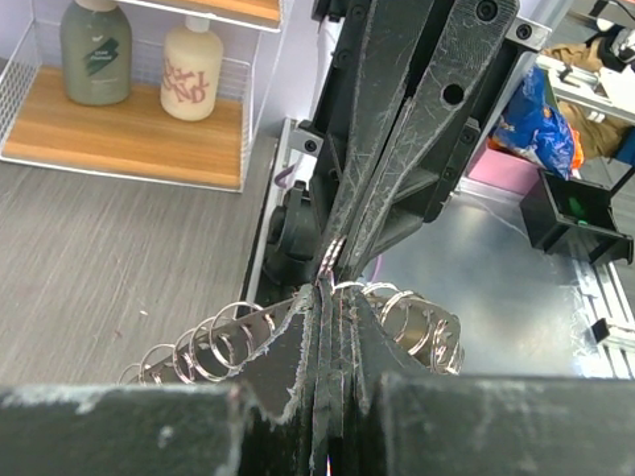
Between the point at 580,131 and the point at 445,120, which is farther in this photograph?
the point at 580,131

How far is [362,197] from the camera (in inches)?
6.93

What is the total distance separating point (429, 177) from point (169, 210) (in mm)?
511

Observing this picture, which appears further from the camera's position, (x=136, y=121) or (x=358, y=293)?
(x=136, y=121)

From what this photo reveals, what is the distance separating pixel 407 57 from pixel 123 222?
527mm

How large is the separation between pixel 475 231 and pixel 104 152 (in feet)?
1.805

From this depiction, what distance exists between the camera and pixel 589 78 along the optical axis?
4.246 feet

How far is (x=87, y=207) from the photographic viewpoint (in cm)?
63.4

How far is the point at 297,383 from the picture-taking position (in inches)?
3.12

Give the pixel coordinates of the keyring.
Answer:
(229,342)

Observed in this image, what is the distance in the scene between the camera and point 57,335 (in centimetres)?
52.8

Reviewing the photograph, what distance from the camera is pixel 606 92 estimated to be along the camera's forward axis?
124.3cm

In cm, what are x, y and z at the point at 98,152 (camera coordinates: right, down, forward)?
(-28.2, -11.1, 67.9)

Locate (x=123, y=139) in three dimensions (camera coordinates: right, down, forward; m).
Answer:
(-0.259, -0.133, 0.705)

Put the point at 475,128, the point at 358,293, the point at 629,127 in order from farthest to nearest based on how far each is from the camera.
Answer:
the point at 629,127, the point at 475,128, the point at 358,293

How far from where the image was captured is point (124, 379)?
0.519 m

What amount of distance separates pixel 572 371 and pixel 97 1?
76.4 cm

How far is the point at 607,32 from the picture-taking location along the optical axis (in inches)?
59.47
